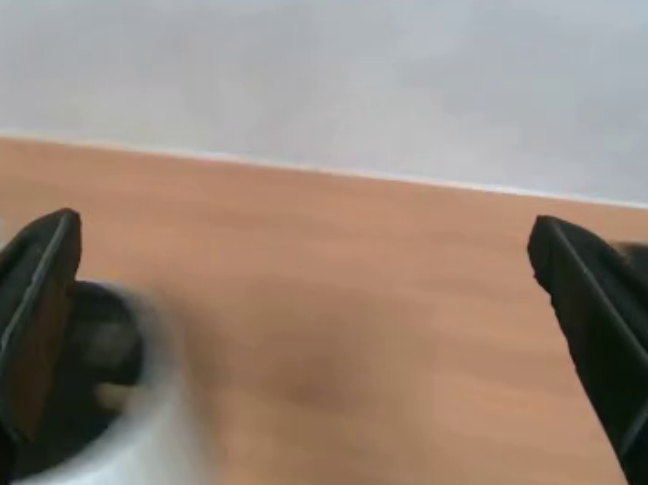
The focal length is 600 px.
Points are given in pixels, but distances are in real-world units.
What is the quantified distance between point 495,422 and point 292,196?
0.382 meters

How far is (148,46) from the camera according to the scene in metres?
0.721

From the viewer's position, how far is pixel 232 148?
80.0 cm

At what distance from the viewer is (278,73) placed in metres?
0.713

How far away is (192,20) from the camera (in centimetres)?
69.0

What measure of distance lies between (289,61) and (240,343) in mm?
332

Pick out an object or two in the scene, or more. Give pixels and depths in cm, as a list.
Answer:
- holder [104, 411]: 32.9 cm

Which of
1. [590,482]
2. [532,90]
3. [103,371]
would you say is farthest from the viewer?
[532,90]

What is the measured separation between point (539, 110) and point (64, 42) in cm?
58.1

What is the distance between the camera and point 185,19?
0.690 meters

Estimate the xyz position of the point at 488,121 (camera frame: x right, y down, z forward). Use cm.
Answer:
(18.5, -13.9, 70.6)

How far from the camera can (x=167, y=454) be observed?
1.227 ft

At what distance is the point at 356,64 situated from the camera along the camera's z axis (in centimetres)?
68.9

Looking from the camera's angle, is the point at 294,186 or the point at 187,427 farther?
the point at 294,186

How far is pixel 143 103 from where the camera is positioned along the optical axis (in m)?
0.777

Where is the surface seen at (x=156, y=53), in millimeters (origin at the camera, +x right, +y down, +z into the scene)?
(-209, -235, 727)

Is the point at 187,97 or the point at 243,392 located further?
the point at 187,97

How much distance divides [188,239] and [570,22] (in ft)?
1.596
